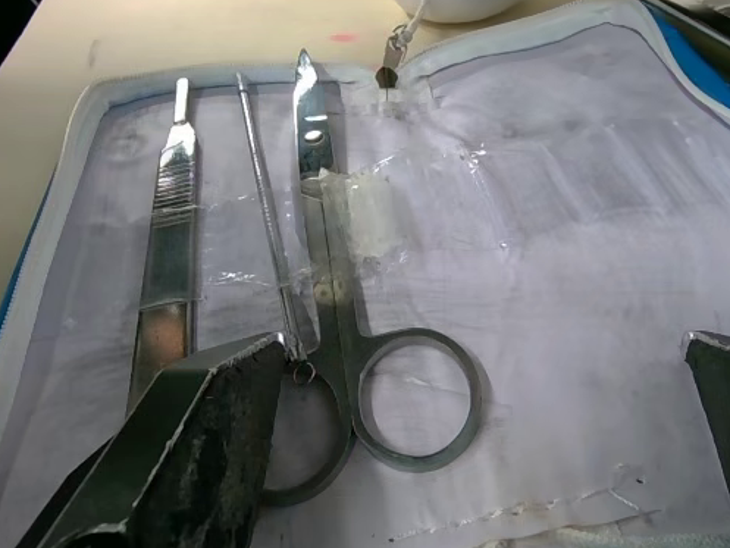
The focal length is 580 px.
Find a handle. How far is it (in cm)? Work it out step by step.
Location: (373, 350)
Edge pixels: (352, 408), (481, 392)
Apparent size = √((481 − 352)² + (408 − 392)²) = 130 px
Real size ≈ 2.3 cm
Depth = focal length × real size ÷ apparent size = 580 × 2.3 ÷ 130 = 10.3 cm
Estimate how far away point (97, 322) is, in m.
0.113
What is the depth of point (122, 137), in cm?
16.0
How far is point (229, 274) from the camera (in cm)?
12.1
